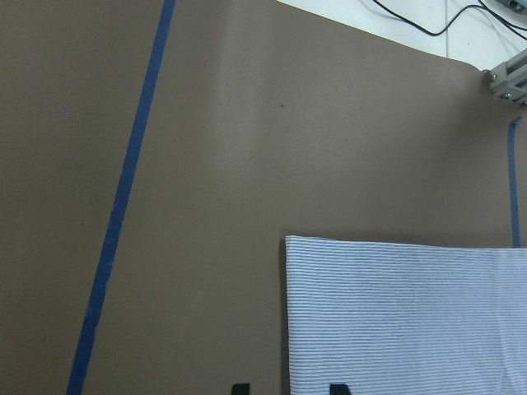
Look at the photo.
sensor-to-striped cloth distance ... 13.1 in
